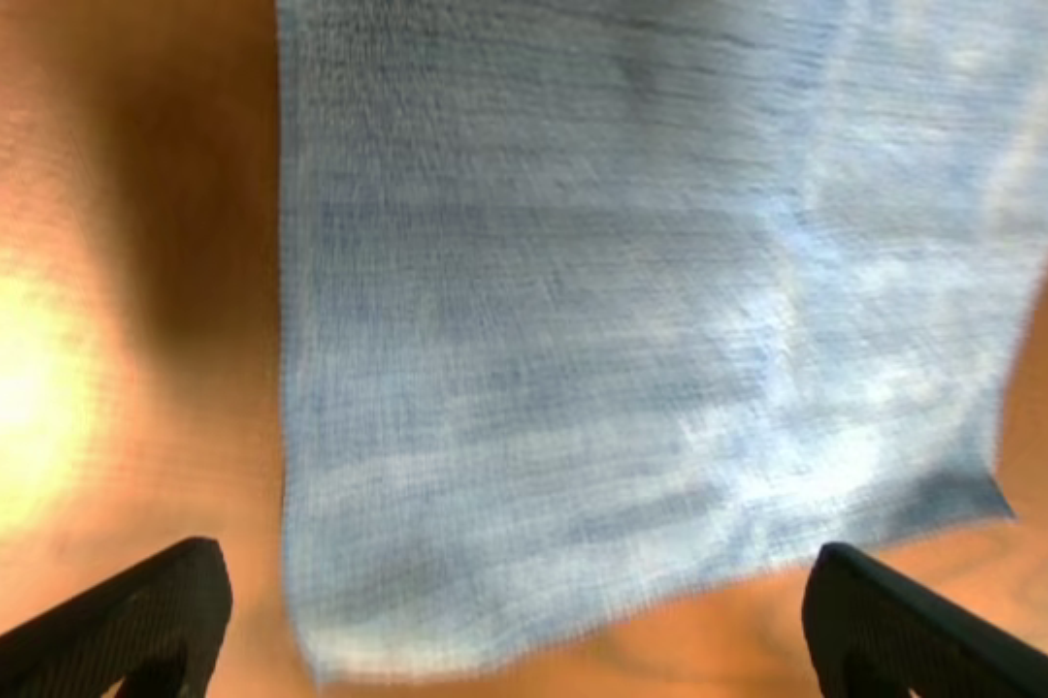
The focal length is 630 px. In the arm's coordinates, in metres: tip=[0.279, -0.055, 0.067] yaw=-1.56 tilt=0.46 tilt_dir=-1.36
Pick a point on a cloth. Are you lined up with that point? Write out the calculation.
Cloth: pixel (672, 220)
Spot straight below the gripper: (373, 380)
Offset right in the image ≈ 0.089 m
Offset up in the image ≈ 0.036 m
Image right, in the arm's axes = (cos(yaw), sin(yaw)) = (cos(-1.56), sin(-1.56)) = (0.011, -1.000)
Image up, in the arm's axes = (-sin(yaw), cos(yaw)) = (1.000, 0.011)
Move = offset right · image right + offset up · image up = 0.089 · (0.011, -1.000) + 0.036 · (1.000, 0.011) = (0.037, -0.089) m
Goal = tip + move = (0.279, -0.055) + (0.037, -0.089) = (0.316, -0.144) m
Length of the move = √(0.037² + (-0.089)²) = 0.096 m
Lined up (within 0.02 m)? 0.096 ≥ 0.02, so no
